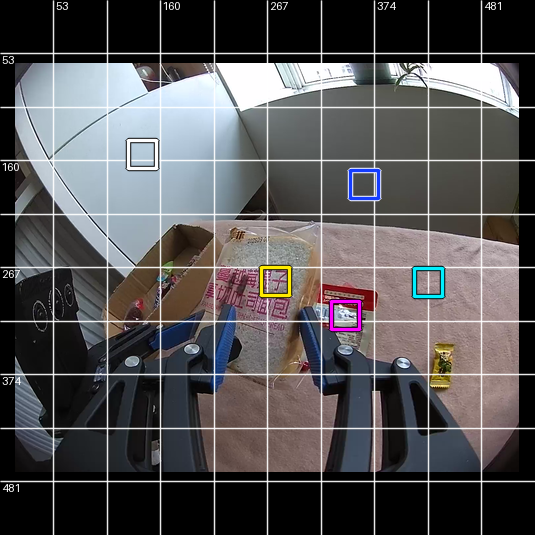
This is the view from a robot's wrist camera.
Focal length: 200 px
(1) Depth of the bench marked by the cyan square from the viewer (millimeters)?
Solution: 190 millimetres
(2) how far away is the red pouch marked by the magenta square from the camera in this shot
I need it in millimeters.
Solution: 198 millimetres
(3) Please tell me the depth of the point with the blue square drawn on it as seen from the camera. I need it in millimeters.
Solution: 626 millimetres
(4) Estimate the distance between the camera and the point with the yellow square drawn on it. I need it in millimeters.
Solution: 124 millimetres
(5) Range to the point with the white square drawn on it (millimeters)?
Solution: 365 millimetres
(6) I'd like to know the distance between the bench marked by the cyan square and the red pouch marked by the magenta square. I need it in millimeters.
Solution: 119 millimetres
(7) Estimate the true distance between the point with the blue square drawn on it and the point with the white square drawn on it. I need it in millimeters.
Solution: 705 millimetres
